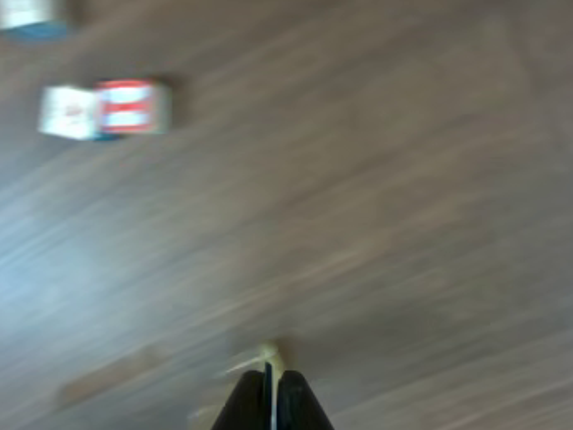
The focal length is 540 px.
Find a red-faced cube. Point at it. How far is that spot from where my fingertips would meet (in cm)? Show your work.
Where the fingertips would meet: pixel (272, 395), depth ≈ 9.5 cm
Red-faced cube: pixel (136, 100), depth ≈ 32.5 cm
Forward = object depth - fingertip depth = 32.5 - 9.5 = 23.0 cm
Right of the fingertips ≈ -8.2 cm
Down from the fingertips ≈ -9.5 cm
Distance = sqrt(forward^2 + right^2 + down^2) = sqrt(23.0^2 + (-8.2)^2 + (-9.5)^2) = 26.2 cm
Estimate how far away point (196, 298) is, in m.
0.357
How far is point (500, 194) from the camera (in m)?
0.328
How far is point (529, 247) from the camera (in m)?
0.327
